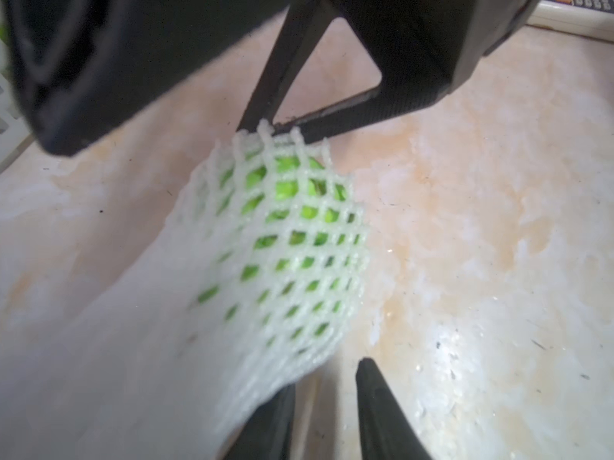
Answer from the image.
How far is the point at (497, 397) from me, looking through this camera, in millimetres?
Around 109 mm.
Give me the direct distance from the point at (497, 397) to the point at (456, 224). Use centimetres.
Close to 8.0 cm.
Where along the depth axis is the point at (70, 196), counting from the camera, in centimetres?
Looks like 15.3 cm.
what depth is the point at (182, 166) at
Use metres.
0.161 m, roughly.
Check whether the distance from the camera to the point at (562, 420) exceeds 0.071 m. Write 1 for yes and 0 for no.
1
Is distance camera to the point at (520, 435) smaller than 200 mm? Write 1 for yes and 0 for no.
1
